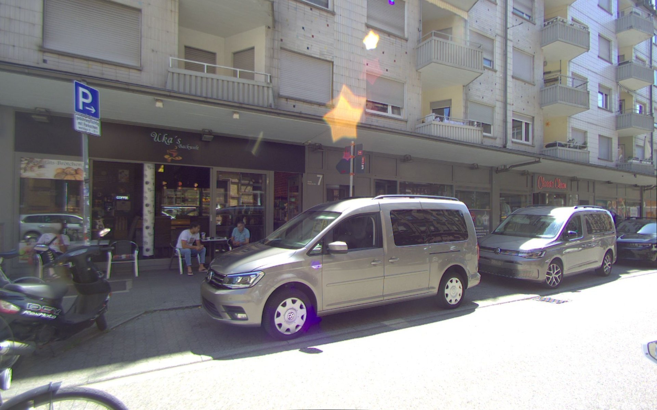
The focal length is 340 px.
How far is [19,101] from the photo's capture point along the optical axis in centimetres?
677

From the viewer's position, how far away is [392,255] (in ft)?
16.5

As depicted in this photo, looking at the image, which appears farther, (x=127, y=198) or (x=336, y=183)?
(x=127, y=198)

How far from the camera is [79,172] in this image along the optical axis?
7.44 m

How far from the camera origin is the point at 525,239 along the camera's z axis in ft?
26.0

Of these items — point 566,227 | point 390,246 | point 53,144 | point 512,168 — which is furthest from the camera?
point 512,168

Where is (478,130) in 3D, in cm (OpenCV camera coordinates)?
(534, -268, 1220)

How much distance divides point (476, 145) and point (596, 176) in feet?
42.5

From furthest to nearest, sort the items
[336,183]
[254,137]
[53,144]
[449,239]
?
[336,183] → [254,137] → [53,144] → [449,239]

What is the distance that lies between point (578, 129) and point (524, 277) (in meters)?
14.4

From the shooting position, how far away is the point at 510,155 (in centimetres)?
1305

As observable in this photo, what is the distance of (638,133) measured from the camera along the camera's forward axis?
21.1m

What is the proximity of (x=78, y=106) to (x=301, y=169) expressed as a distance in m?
5.43

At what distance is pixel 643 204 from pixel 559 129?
1209 cm

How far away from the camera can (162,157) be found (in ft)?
27.3

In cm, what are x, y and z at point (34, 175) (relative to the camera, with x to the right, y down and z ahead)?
(-622, -65, 705)

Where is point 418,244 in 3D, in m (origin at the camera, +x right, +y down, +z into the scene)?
(1.38, 0.56, 5.31)

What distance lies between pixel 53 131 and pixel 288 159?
5472 mm

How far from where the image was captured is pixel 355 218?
4837 mm

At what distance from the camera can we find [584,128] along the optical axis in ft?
60.0

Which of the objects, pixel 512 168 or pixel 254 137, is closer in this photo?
pixel 254 137

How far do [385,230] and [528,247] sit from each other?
163 inches

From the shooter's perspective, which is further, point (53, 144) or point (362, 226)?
point (53, 144)
